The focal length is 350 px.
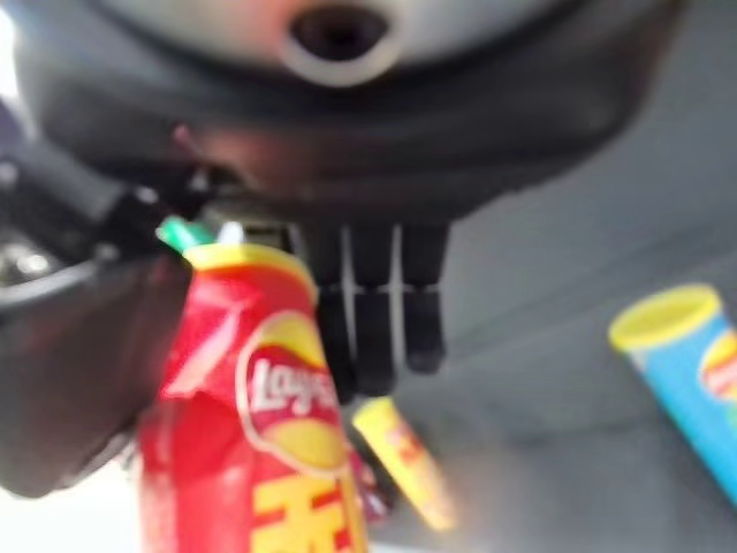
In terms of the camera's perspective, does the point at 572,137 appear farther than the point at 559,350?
No

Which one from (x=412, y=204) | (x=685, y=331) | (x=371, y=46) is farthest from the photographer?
(x=685, y=331)

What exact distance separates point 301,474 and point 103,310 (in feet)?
0.188

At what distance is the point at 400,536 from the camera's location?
0.596m

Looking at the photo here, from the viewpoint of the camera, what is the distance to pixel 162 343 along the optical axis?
0.259 ft

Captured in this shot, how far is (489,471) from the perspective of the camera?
0.587 m

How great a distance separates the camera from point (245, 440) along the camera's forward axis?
0.083 meters

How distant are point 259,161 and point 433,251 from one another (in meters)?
0.070

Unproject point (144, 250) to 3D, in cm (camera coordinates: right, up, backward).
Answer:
(-4.3, 0.7, -6.7)

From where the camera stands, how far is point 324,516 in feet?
0.278

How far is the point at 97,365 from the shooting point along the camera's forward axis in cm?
6.4

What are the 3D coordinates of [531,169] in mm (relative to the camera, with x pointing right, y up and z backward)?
(33, 24, -70)

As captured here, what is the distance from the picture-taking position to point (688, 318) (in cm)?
25.2

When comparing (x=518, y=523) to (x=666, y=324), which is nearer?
(x=666, y=324)

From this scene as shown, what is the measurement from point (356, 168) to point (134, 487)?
0.307 feet

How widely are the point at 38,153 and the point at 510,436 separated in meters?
0.705

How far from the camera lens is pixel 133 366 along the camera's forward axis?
74 mm
